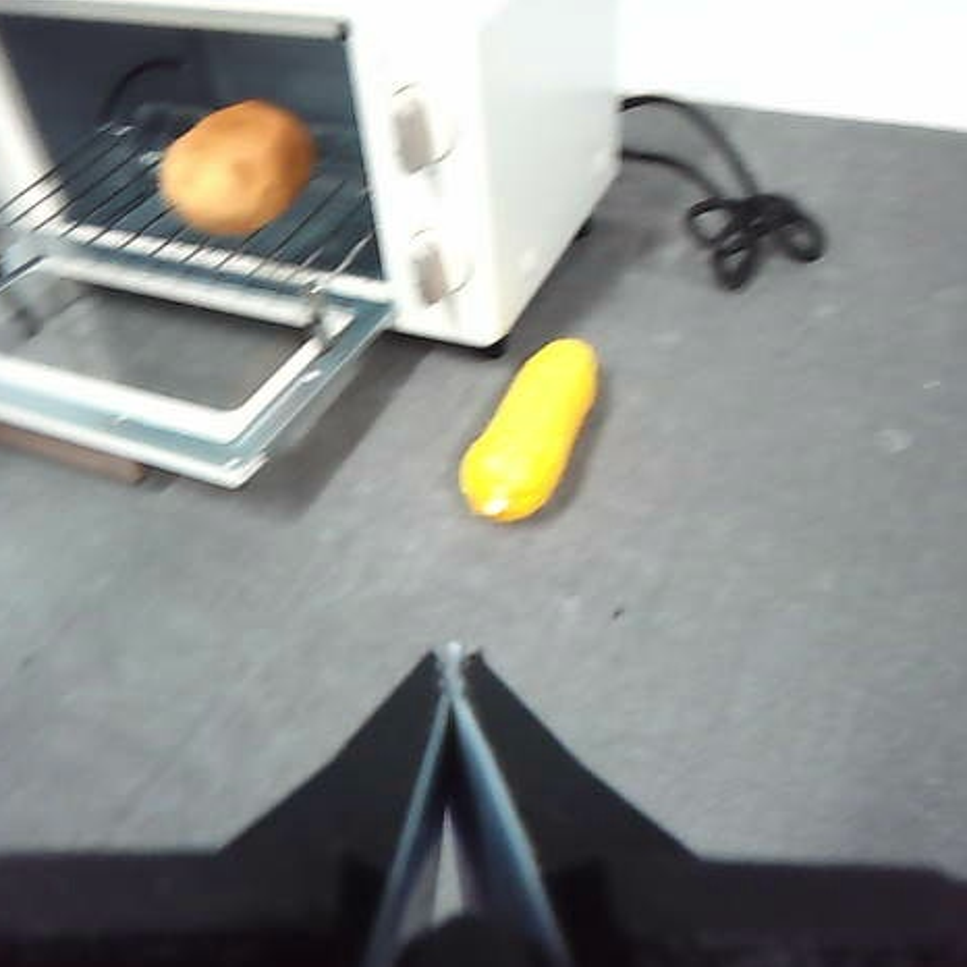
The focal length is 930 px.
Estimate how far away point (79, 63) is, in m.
0.609
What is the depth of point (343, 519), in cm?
48.5
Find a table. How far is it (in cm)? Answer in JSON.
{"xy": [860, 577], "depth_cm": 42.6}
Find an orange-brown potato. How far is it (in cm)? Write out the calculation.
Location: (237, 164)
Edges: (179, 216), (299, 120)
Size in the image = sqrt((299 - 179)^2 + (216 - 120)^2) = 154 px
Physical size: about 8.6 cm
Depth = focal length * physical size / size in the image = 930 * 8.6 / 154 = 51.9 cm
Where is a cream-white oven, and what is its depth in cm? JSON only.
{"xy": [515, 121], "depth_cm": 47.2}
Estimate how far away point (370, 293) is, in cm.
54.7
